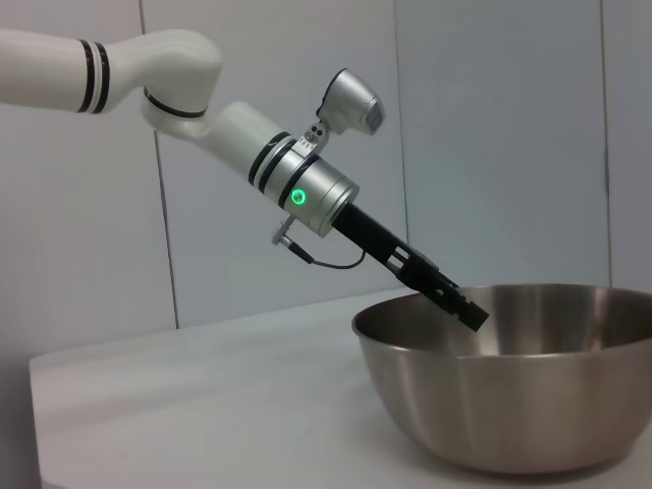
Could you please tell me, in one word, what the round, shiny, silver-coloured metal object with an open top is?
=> Bowl
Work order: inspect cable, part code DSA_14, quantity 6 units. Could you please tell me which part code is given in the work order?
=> DSA_14
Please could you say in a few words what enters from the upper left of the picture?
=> A white robot arm
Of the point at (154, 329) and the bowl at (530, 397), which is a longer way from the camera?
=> Of the pair the point at (154, 329) and the bowl at (530, 397), the one farther out is the point at (154, 329).
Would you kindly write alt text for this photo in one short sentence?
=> A white robot arm with a black gripper reaches into a metal bowl on a white table.
